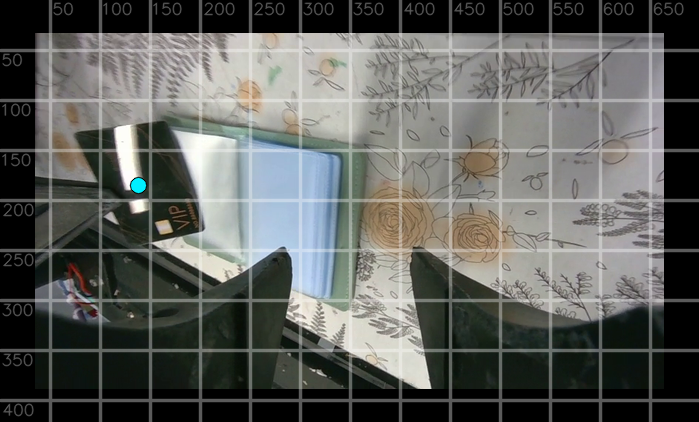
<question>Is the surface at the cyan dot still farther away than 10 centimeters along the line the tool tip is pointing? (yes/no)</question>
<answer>No.</answer>
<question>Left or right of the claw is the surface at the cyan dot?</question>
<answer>left</answer>
